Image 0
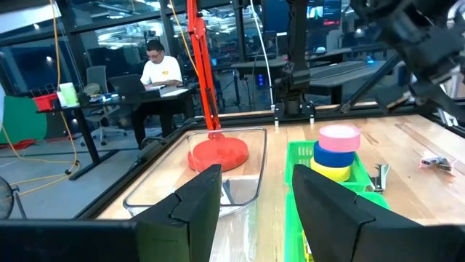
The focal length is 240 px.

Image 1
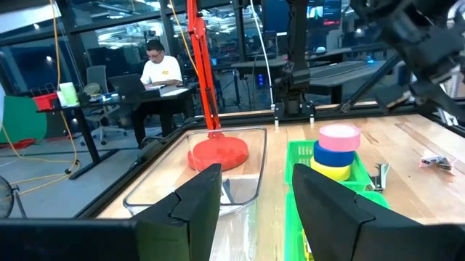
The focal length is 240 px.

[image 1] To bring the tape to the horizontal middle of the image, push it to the left.
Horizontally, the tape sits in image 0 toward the right.
